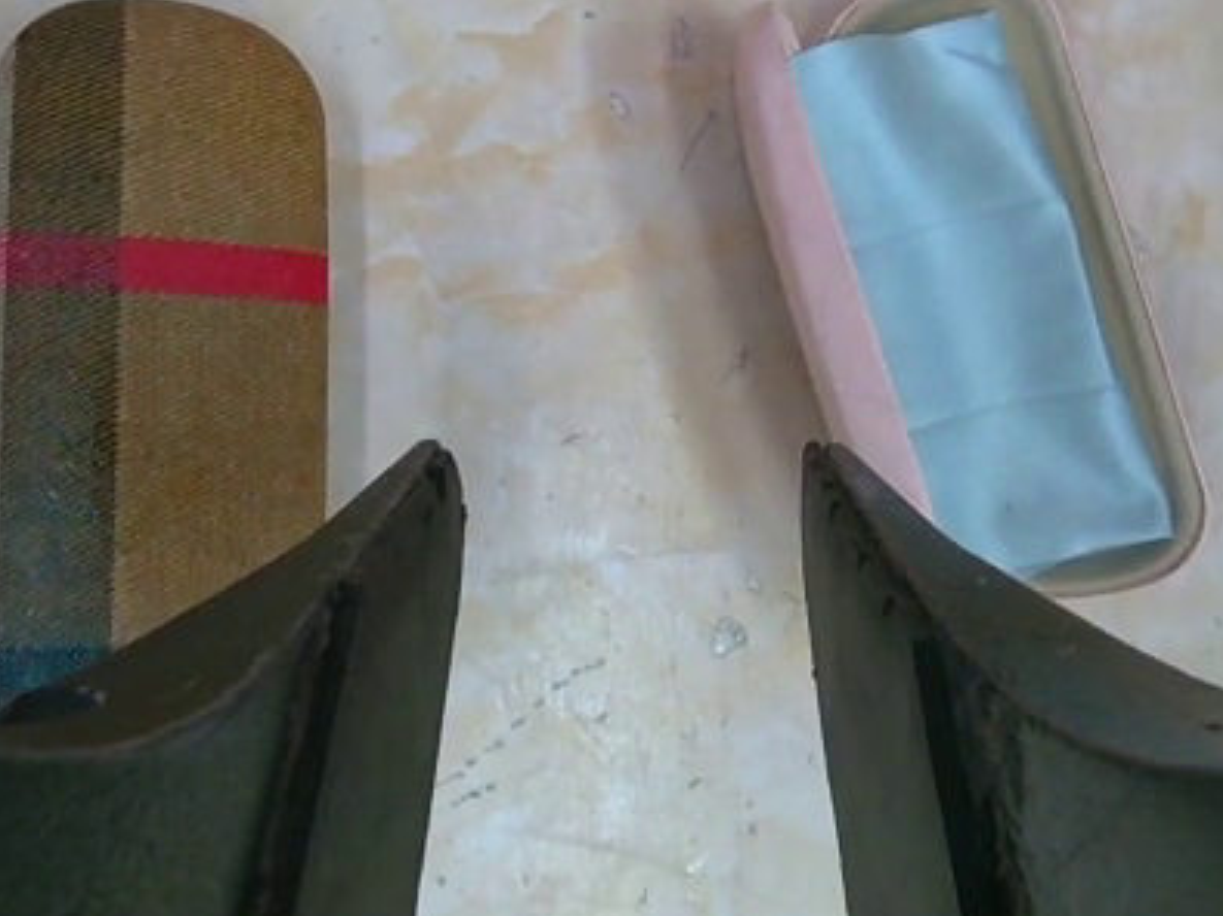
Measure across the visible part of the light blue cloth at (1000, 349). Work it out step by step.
Physical size ≈ 13.5 cm
Opposite edges: (899, 36), (1067, 557)
Apparent size = √((1067 - 899)² + (557 - 36)²) = 547 px
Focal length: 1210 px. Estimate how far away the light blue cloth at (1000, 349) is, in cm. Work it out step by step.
Distance from the camera = focal length × physical size / apparent size = 1210 × 13.5 / 547 = 29.9 cm
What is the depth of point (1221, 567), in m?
0.356
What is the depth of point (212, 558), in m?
0.209
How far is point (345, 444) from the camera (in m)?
0.257
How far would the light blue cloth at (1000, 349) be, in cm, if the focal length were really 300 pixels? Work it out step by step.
Distance from the camera = focal length × physical size / apparent size = 300 × 13.5 / 547 = 7.4 cm
